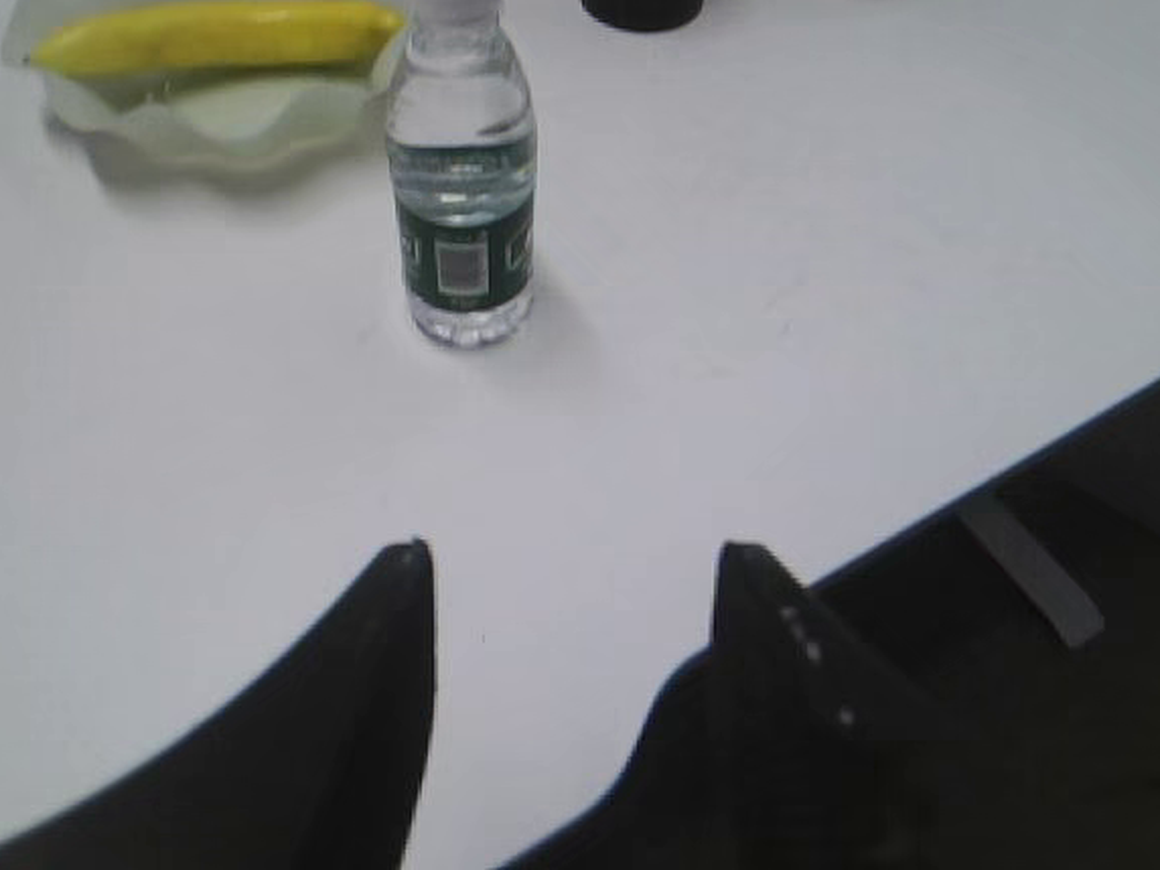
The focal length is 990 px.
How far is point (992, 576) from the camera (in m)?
1.188
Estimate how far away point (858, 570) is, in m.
0.389
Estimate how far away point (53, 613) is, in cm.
36.7
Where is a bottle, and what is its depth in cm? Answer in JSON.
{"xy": [461, 124], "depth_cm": 36.0}
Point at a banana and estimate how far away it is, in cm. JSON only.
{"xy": [232, 29], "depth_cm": 53.3}
